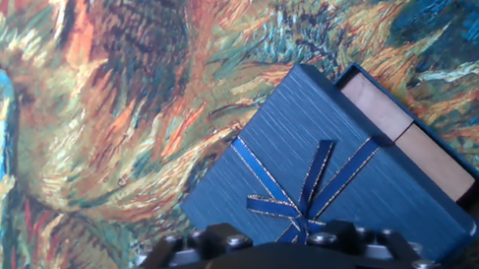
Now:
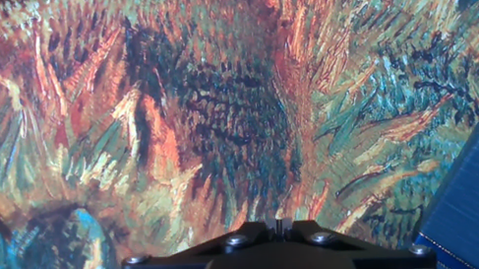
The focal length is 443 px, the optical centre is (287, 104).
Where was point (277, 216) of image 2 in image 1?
[156, 118]
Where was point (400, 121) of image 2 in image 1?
[277, 67]
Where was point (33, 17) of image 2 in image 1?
out of view
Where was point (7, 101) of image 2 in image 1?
out of view
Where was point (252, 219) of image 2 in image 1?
[135, 115]
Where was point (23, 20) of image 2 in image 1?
out of view
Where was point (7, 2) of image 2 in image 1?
out of view
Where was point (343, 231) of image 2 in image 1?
[206, 145]
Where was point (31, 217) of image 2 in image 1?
out of view
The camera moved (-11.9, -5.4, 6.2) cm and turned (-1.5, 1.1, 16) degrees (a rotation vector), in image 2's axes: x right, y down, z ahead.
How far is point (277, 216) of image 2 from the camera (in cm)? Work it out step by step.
Match in image 1: (156, 118)
Lens distortion: small
Without the rotation = (156, 118) rotated by (1.5, -1.1, -16) degrees = (154, 143)
Shift in x = 154 - 277 = -123 px
Pixels from centre = 154 - 287 = -133 px
Depth = (focal length * move right - pixels from centre * move ahead) / shift = (443 * (-11.9) - (-133) * 6.2) / (-123) = (-5271.7 - (-824.6)) / (-123) = -4447.1 / (-123) = 36.2 cm
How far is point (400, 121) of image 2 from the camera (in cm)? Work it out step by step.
Match in image 1: (277, 67)
Lens distortion: small
Without the rotation = (277, 67) rotated by (1.5, -1.1, -16) degrees = (257, 61)
Shift in x = 257 - 400 = -143 px
Pixels from centre = 257 - 287 = -30 px
Depth = (focal length * move right - pixels from centre * move ahead) / shift = (443 * (-11.9) - (-30) * 6.2) / (-143) = (-5271.7 - (-186)) / (-143) = -5085.7 / (-143) = 35.6 cm
